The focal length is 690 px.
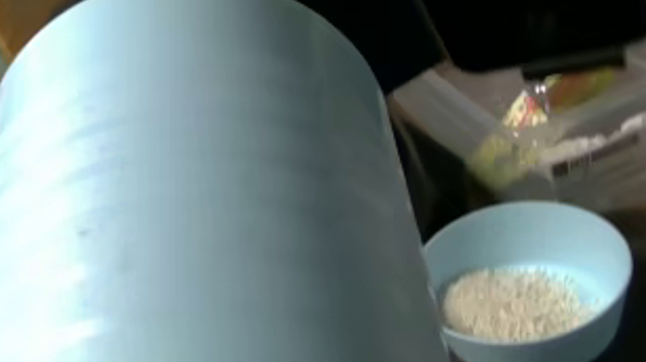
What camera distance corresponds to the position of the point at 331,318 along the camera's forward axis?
2.93 inches

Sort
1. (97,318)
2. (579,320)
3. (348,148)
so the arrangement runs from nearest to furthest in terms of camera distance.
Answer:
(97,318) → (348,148) → (579,320)

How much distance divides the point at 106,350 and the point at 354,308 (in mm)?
28

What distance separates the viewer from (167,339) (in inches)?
2.63

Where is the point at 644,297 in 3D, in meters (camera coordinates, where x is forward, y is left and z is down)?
(0.442, -0.184, 0.069)

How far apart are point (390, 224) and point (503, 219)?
0.395 meters

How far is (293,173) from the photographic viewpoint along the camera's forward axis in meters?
0.083

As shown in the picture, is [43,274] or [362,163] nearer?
[43,274]

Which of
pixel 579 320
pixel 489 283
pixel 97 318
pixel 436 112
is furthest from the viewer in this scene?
pixel 436 112

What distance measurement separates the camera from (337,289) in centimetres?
7.7

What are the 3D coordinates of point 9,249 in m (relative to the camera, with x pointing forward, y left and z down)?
(0.078, 0.038, 0.008)

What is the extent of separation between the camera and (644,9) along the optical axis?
151mm

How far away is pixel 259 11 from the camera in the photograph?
98mm

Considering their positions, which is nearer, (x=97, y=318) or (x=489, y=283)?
(x=97, y=318)

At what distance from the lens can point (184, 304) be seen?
69mm

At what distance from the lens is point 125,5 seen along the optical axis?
0.309ft

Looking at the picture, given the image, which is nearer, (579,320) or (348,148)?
(348,148)

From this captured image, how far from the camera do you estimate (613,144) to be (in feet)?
1.574

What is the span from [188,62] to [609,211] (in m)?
0.462

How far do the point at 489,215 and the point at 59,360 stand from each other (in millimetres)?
427

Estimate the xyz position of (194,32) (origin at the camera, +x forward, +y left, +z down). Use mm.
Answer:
(91, 17, -20)

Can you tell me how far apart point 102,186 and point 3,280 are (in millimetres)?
17

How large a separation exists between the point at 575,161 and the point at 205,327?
0.443m
